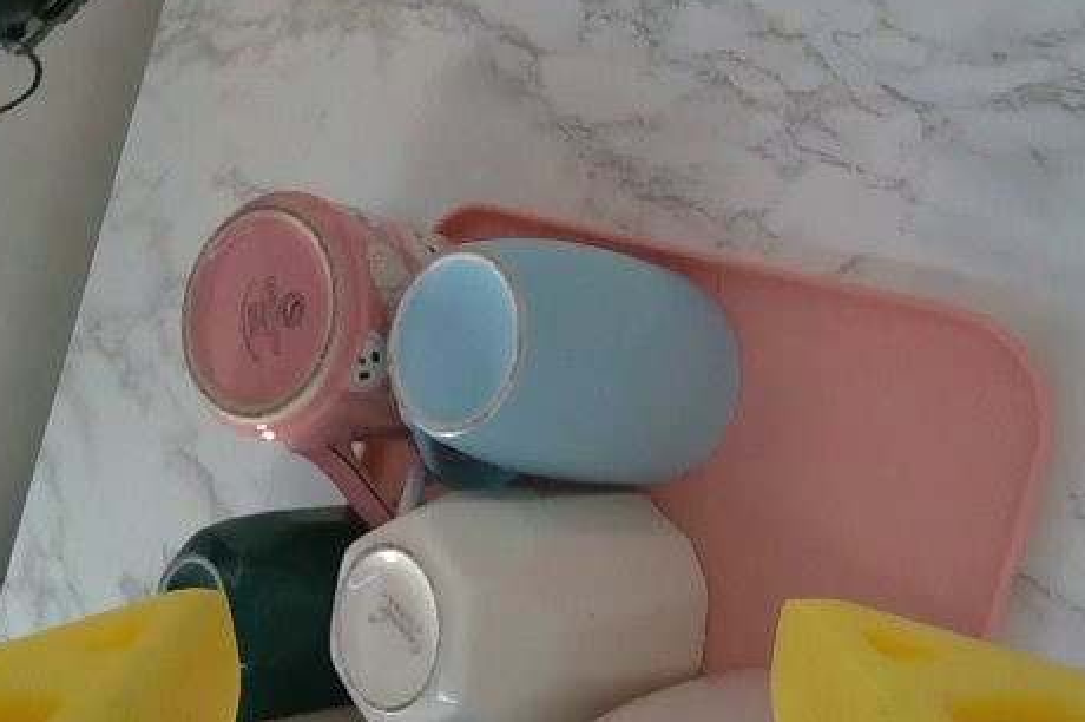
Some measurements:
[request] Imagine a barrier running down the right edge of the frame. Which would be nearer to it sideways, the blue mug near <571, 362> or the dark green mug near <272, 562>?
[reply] the blue mug
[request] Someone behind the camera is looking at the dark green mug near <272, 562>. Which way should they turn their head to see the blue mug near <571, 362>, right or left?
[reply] right
